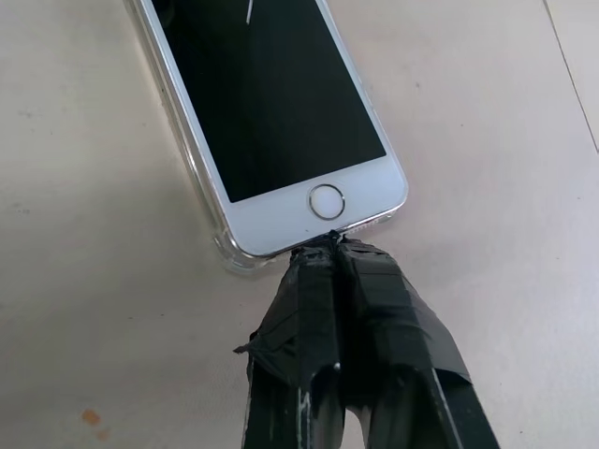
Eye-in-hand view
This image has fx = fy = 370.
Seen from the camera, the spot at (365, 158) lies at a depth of 114 millimeters.
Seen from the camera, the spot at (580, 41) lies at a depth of 176 millimeters.
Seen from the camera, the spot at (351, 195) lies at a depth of 108 millimeters.
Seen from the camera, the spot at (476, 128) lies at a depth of 143 millimeters.
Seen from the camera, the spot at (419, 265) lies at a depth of 121 millimeters.
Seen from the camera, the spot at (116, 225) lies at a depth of 94 millimeters.
